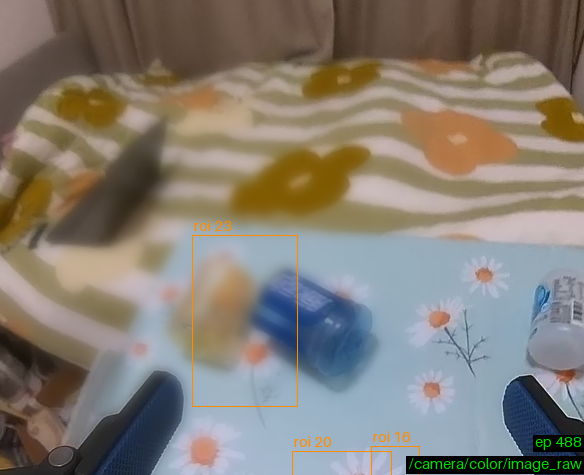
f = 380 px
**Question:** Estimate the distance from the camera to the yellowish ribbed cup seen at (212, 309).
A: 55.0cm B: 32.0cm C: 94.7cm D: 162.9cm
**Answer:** B

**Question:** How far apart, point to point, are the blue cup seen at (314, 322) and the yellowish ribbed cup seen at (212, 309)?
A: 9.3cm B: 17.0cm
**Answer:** A

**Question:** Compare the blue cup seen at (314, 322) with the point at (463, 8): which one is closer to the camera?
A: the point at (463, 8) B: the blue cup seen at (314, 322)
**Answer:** B

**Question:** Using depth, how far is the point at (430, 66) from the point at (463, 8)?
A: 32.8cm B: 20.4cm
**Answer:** A

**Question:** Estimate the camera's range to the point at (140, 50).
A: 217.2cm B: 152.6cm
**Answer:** B

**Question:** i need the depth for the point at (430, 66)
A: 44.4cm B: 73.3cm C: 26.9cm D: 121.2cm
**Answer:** D

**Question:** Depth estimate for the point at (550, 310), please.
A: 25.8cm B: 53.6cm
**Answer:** A

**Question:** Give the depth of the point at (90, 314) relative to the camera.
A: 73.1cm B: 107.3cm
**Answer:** A

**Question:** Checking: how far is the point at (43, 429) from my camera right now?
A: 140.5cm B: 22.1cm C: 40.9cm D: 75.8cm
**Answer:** D

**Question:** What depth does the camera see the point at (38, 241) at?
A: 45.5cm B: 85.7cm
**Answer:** B

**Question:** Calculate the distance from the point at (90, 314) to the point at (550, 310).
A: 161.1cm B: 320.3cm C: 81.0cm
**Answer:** C

